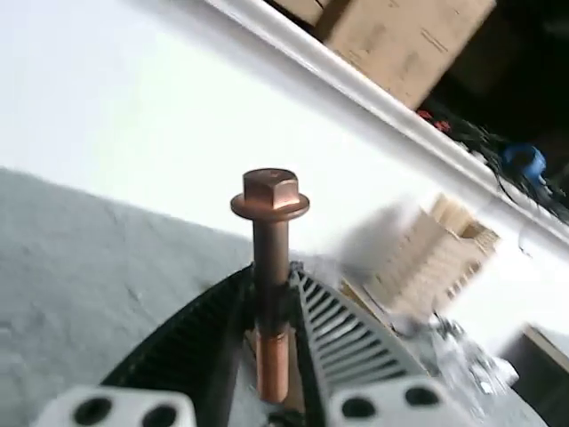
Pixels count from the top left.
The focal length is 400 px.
Next, the distance between the copper bolt at (271, 200) and the point at (345, 236). Report lengths in centimetres.
=> 57.0 cm
Between the point at (92, 327) and the point at (454, 314), how much farther out is the latter in centimetres?
=> 66.5 cm
Compared with the copper bolt at (271, 200), is the point at (502, 55) farther from the camera? Reply YES or NO.
=> YES
What's the depth to the point at (277, 348) in centimetres?
=> 11.8 cm
Guess how far the point at (516, 185) is from the lens. Report lengths in centimetres.
=> 79.2 cm
